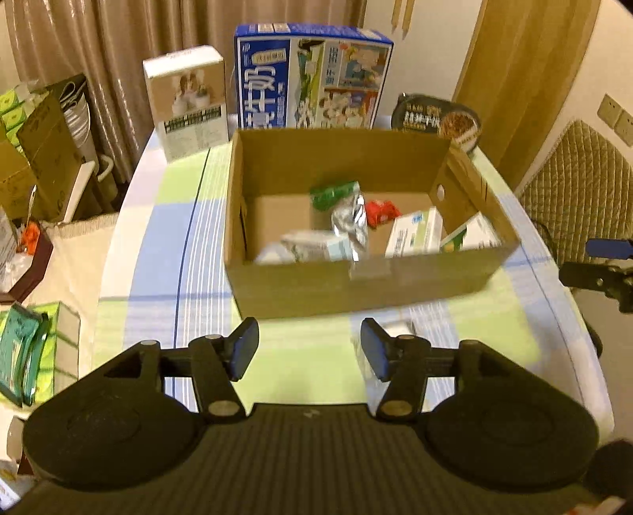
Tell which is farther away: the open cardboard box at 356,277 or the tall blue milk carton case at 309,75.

the tall blue milk carton case

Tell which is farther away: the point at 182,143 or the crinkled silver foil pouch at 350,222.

the point at 182,143

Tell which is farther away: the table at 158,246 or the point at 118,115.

the point at 118,115

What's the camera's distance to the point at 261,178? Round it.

~40cm

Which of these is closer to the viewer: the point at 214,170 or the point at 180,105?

the point at 180,105

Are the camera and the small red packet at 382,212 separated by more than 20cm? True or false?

true

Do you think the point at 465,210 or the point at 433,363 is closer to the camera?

the point at 433,363

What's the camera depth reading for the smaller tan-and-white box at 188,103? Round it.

~41cm

